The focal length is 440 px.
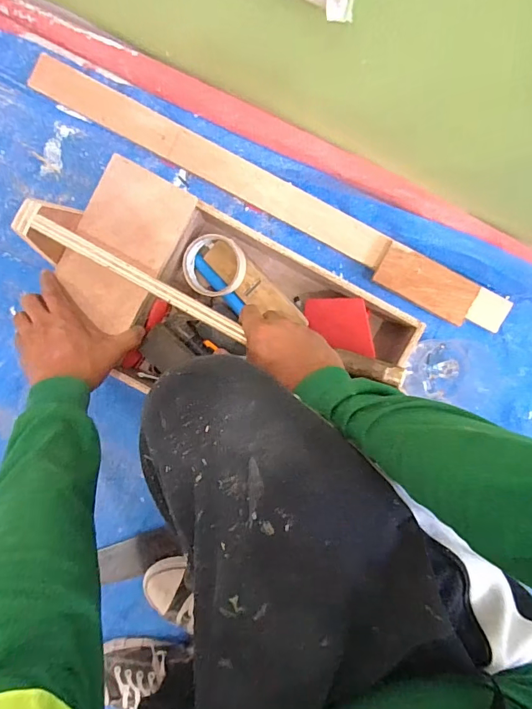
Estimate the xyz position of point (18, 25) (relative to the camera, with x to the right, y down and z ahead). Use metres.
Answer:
(-0.352, -0.469, 0.624)

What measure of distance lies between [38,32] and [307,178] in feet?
1.39

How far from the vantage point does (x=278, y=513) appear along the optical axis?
335mm

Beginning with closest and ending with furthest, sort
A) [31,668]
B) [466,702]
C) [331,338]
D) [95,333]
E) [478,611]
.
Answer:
[31,668] → [466,702] → [478,611] → [95,333] → [331,338]

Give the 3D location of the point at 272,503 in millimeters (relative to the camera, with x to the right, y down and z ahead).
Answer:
(5, 114, 335)

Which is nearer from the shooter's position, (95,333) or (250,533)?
(250,533)

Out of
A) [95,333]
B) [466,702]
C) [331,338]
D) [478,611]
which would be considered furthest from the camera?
[331,338]

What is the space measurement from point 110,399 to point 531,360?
665 mm

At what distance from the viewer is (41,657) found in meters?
0.30

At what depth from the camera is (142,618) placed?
70.0cm

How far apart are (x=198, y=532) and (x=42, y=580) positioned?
4.88 inches

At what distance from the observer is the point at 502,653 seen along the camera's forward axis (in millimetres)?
349

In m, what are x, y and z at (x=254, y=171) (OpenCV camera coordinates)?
(-0.017, -0.266, 0.640)

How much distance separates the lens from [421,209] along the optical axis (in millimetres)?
635

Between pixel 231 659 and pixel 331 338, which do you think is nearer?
pixel 231 659

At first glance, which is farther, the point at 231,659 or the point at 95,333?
the point at 95,333

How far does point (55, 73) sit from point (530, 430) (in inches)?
34.58

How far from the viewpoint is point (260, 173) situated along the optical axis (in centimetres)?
64.0

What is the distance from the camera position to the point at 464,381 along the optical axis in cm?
67.3

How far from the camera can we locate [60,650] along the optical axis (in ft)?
1.01

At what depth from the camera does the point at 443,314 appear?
64.8cm

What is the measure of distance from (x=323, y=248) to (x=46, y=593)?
1.798ft

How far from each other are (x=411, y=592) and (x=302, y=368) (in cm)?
21.5
